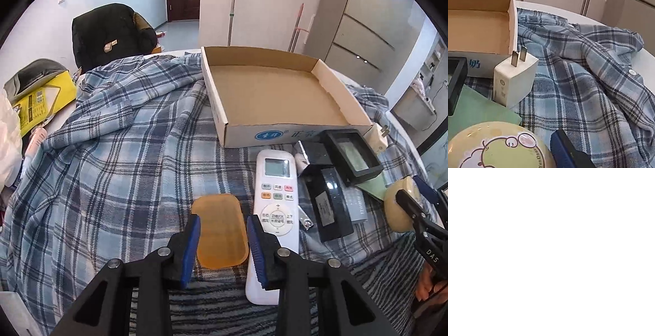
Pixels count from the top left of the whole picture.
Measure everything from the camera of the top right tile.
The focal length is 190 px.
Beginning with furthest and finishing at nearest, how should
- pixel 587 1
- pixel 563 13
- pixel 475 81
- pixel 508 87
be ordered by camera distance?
pixel 587 1
pixel 563 13
pixel 475 81
pixel 508 87

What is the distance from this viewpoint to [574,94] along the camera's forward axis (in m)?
0.241

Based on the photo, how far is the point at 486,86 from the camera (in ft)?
0.696

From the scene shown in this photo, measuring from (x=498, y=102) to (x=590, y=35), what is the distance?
0.219 metres

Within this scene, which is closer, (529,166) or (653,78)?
(529,166)

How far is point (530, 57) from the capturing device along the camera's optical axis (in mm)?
193

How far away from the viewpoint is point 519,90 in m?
0.192

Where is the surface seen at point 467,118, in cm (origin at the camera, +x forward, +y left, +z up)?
(15.6, 7.2, -3.1)

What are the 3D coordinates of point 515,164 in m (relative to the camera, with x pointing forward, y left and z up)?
(0.097, 0.018, -0.043)

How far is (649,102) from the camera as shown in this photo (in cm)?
23.3

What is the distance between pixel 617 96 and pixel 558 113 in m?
0.081

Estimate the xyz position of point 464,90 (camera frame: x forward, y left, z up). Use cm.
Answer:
(17.8, 8.6, -0.6)

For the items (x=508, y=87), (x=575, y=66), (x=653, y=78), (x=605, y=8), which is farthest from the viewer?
(x=605, y=8)

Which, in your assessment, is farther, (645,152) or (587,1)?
(587,1)

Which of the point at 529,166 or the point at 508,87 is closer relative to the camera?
the point at 529,166

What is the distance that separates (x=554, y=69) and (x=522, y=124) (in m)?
0.102

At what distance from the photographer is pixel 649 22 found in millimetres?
1031

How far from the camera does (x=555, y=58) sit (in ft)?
0.874

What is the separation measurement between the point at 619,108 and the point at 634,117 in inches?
0.93

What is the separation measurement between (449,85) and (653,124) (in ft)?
0.758

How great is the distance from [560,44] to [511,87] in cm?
13.9

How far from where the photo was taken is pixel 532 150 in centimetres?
10.6

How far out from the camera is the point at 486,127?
0.106m
